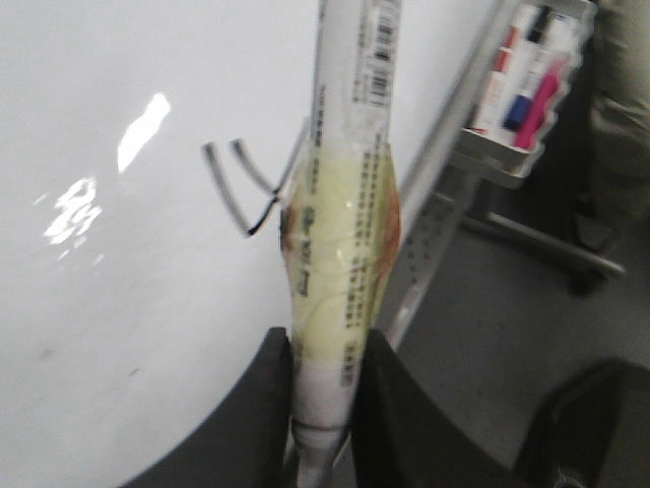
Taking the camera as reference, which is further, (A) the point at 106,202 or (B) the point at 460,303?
(B) the point at 460,303

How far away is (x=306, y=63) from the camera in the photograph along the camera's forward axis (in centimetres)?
25.8

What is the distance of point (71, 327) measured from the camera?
0.653 ft

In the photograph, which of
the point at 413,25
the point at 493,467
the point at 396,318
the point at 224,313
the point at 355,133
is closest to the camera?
the point at 493,467

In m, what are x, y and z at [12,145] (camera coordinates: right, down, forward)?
(-0.115, -0.029, 0.186)

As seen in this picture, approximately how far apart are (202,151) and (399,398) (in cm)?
17.1

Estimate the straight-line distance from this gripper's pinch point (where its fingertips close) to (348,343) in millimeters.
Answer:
18

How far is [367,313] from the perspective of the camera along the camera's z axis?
104mm

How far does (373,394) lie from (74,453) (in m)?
0.17

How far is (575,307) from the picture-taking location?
107.2 centimetres

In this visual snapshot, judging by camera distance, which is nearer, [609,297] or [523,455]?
[523,455]

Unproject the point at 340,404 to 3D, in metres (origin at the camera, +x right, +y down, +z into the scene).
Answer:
(0.003, 0.037, 0.104)

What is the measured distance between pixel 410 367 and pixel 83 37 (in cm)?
98.6

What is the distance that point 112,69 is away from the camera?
0.675 ft

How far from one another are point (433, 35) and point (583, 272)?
3.080 ft

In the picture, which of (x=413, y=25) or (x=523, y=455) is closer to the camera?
(x=413, y=25)

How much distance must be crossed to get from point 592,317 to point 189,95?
106.9 centimetres

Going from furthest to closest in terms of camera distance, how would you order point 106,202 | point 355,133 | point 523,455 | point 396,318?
point 523,455, point 396,318, point 106,202, point 355,133

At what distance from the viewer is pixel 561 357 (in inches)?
40.58

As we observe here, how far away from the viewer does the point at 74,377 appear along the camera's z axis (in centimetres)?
20.0

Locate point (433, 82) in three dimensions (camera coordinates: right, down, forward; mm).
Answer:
(66, -86, 308)

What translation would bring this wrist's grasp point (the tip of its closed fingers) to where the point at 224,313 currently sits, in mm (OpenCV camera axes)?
(-47, 9, 118)

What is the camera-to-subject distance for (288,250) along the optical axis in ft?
0.35

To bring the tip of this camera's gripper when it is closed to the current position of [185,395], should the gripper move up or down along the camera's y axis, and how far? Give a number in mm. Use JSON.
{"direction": "down", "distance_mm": 44}

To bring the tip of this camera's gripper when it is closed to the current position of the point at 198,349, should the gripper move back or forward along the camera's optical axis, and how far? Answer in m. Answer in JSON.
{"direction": "forward", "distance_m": 0.111}

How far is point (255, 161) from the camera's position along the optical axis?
242 millimetres

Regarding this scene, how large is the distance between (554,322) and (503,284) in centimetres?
12.6
